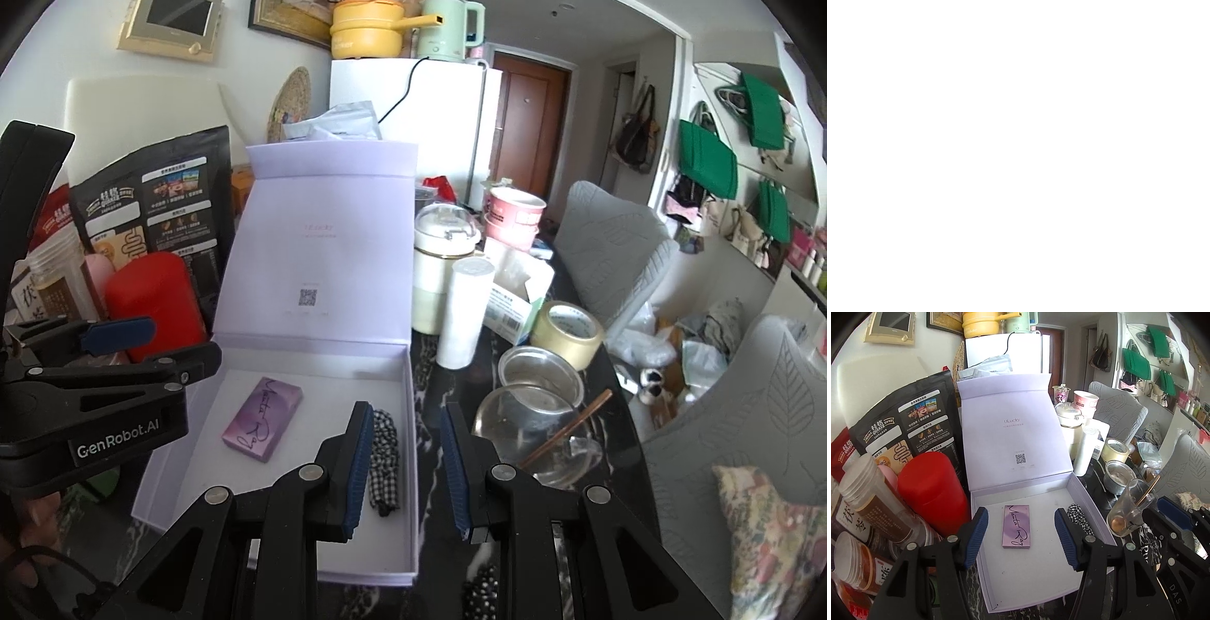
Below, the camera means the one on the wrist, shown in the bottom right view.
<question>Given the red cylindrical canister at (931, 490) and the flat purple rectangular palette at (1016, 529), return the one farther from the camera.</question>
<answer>flat purple rectangular palette</answer>
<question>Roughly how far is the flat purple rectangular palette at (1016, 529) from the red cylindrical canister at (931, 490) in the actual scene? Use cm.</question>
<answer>16.3</answer>
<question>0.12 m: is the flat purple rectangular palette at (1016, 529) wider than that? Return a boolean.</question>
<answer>False</answer>
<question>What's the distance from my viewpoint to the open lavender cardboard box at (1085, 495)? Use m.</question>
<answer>0.271</answer>
